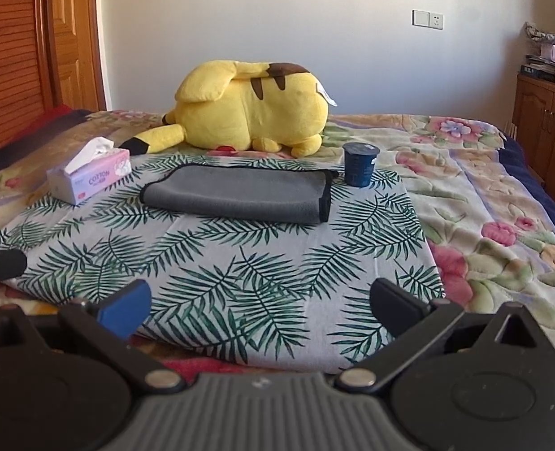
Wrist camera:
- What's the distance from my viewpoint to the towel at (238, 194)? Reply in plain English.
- Roughly 52.0 cm from the viewpoint.
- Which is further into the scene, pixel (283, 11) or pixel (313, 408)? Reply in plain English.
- pixel (283, 11)
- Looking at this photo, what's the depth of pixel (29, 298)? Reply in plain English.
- Around 32.8 cm.
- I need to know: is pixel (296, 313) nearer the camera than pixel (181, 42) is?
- yes
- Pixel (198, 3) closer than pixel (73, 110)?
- no
